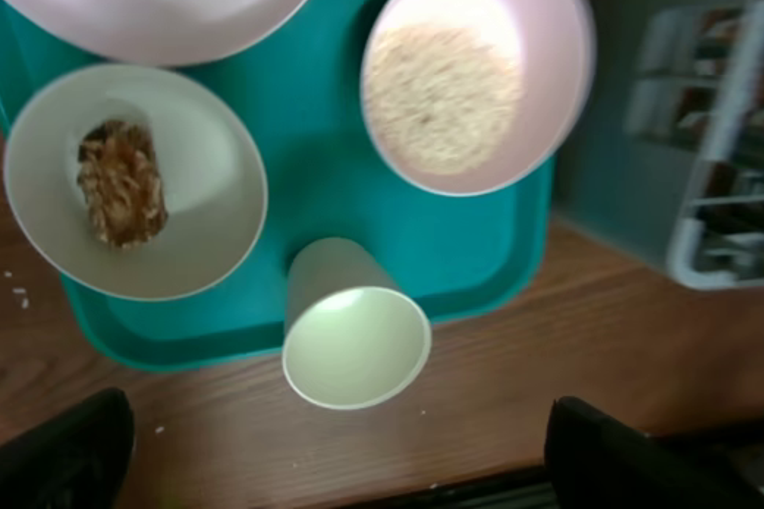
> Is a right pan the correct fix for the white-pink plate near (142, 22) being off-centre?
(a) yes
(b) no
b
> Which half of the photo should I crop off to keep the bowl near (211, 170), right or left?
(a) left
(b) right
b
